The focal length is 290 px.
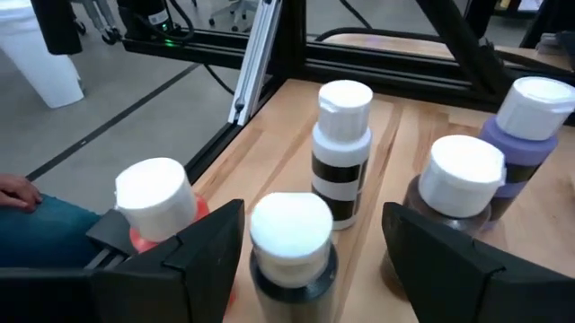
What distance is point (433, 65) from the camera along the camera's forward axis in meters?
0.335

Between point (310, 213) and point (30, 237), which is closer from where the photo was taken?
point (310, 213)

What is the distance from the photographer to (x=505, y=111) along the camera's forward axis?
15.0cm

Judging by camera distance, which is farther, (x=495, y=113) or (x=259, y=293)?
(x=495, y=113)

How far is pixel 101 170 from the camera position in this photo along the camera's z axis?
1477 mm

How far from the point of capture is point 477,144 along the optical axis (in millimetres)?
114

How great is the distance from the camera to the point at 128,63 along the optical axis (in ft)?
8.051

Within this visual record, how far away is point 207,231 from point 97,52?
3.279 m

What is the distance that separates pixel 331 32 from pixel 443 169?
398 millimetres

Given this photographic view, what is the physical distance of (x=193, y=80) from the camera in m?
2.153

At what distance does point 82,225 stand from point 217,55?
0.577 m

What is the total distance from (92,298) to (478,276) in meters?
0.069

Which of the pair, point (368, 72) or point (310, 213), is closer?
point (310, 213)

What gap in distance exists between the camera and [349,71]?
13.15 inches

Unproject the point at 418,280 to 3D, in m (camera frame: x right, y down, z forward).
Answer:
(0.037, 0.033, 0.082)

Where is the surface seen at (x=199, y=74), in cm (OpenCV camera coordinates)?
(-66.7, -67.1, 221.0)

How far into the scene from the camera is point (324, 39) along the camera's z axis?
0.444 m
